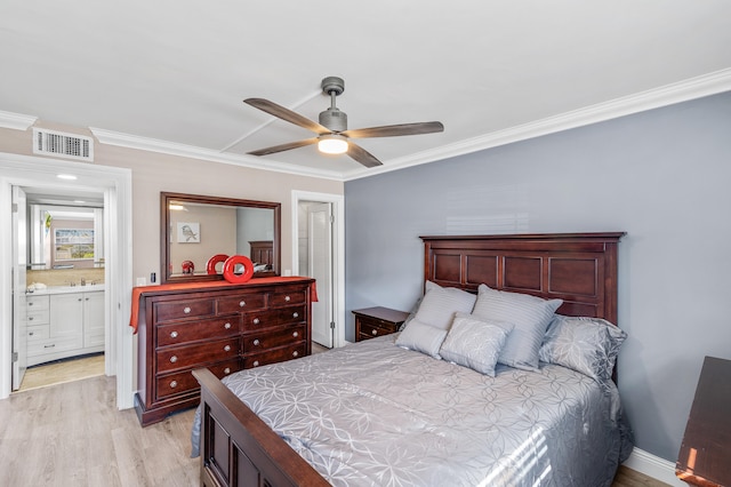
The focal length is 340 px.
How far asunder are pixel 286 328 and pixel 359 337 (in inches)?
33.7

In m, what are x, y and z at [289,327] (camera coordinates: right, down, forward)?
(-0.81, 0.89, 3.63)

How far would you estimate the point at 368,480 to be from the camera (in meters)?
1.19

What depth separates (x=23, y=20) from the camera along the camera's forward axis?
1520mm

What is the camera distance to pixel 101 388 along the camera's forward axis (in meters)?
3.52

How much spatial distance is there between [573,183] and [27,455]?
175 inches

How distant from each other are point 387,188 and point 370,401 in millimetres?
2866

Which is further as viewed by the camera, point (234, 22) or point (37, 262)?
point (37, 262)

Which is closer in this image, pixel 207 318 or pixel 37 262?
pixel 207 318

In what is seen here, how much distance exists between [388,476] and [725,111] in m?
2.73

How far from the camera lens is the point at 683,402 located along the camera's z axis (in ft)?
7.00

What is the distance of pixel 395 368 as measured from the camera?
2.24 metres

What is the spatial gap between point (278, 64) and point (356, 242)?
2.96 meters

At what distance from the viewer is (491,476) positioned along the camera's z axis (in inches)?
50.6

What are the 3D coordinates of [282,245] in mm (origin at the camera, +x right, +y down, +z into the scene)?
(-1019, 21, 4195)

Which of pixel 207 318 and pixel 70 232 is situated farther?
pixel 70 232

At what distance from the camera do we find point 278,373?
2.13m

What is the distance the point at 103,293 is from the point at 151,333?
7.64 ft

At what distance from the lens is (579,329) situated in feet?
7.52

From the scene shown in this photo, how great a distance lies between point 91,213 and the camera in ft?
15.4

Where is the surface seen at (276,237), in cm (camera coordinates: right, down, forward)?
(-107, -8, 411)

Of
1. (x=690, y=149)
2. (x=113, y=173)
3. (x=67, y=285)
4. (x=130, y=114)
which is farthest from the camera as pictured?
(x=67, y=285)

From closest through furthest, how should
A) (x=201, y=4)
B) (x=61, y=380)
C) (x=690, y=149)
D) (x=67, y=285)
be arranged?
(x=201, y=4), (x=690, y=149), (x=61, y=380), (x=67, y=285)
